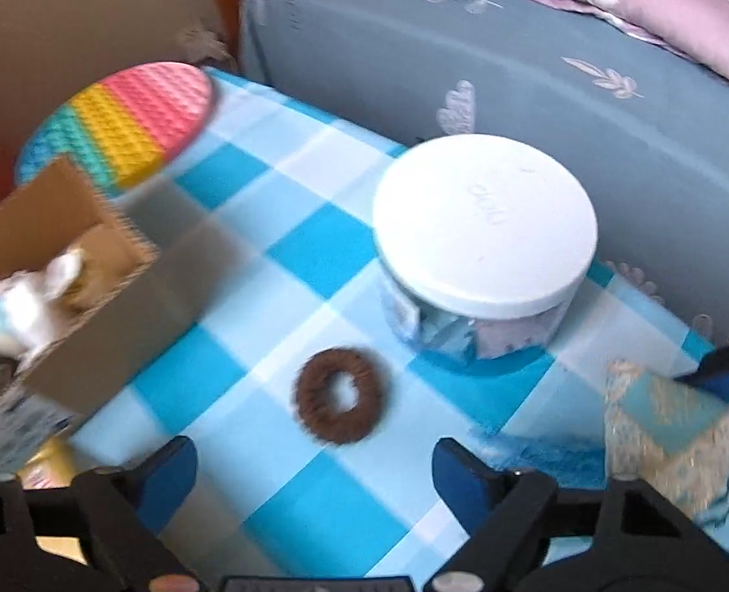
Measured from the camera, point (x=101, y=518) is 72 mm away.
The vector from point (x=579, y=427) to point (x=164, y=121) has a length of 374 mm.
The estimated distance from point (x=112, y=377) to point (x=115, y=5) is 1005 mm.
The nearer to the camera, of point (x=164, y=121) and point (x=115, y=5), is point (x=164, y=121).
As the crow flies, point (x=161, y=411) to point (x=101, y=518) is 172 mm.
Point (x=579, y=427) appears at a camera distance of 212 mm.
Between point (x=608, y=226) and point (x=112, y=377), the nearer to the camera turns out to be point (x=112, y=377).
